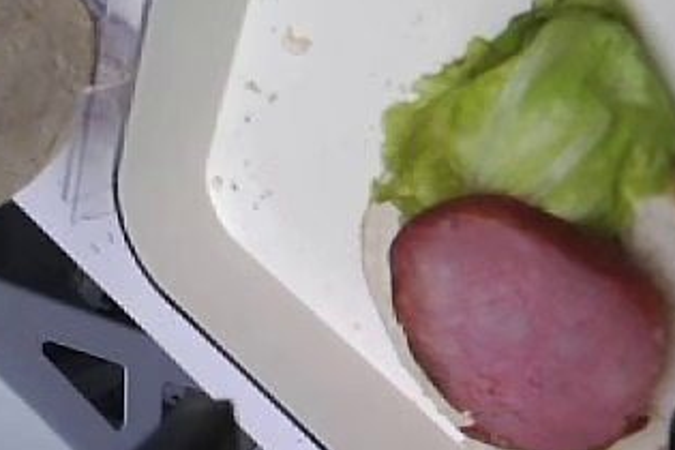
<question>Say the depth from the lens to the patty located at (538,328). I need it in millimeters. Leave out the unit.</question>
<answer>205</answer>
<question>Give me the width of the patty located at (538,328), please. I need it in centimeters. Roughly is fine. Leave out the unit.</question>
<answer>6</answer>
